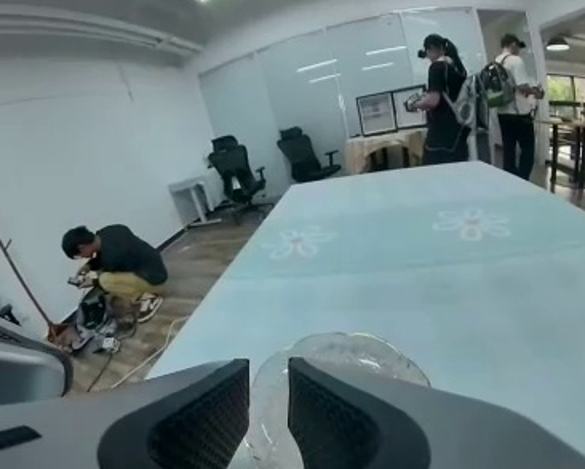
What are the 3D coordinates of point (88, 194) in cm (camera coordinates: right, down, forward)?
(-209.1, -42.4, 200.3)

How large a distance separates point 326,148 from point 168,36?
2.69 meters

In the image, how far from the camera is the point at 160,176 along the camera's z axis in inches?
114.50

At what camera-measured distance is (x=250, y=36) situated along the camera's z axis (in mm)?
3001

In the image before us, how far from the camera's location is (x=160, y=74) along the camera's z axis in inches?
112.26

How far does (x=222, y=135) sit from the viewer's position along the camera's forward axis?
3.76m

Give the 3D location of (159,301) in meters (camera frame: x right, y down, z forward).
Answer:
(-1.106, 0.561, 1.802)

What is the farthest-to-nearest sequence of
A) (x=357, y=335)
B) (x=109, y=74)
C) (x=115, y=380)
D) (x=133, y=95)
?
(x=133, y=95), (x=109, y=74), (x=115, y=380), (x=357, y=335)

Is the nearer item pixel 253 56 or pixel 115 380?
pixel 115 380

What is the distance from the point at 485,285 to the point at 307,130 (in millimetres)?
3600

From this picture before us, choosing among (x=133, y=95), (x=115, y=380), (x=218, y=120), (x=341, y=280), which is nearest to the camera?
(x=341, y=280)

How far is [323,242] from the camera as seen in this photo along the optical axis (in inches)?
19.51

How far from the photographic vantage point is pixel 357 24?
271.0 cm

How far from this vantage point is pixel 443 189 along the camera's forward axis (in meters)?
0.61

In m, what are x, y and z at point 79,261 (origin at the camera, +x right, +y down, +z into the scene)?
(-2.094, 0.264, 1.875)

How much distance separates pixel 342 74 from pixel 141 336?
3.84 m

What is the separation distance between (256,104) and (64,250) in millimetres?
3216

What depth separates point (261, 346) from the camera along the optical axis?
281mm

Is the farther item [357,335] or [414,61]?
[414,61]

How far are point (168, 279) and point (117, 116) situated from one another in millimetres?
2043

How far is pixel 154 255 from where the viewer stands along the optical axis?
169.8cm

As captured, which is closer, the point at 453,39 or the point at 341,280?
the point at 341,280

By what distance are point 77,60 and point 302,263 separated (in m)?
3.32
